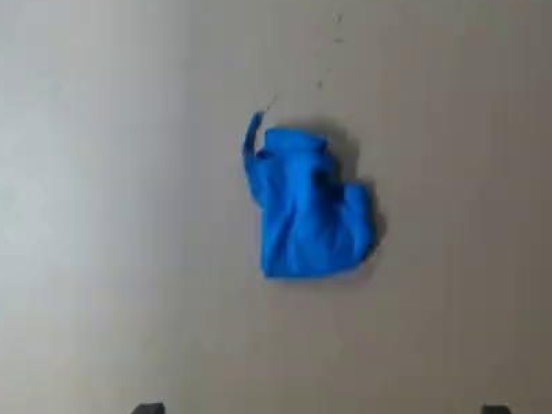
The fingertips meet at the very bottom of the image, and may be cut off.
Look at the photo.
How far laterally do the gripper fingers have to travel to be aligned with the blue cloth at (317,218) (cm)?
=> The left/right gap between the gripper fingers and the blue cloth at (317,218) measures 2.9 centimeters left.
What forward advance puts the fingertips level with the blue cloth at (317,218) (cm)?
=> The blue cloth at (317,218) lies ahead of the gripper tips, along the gripper axis, by 34.2 centimeters.
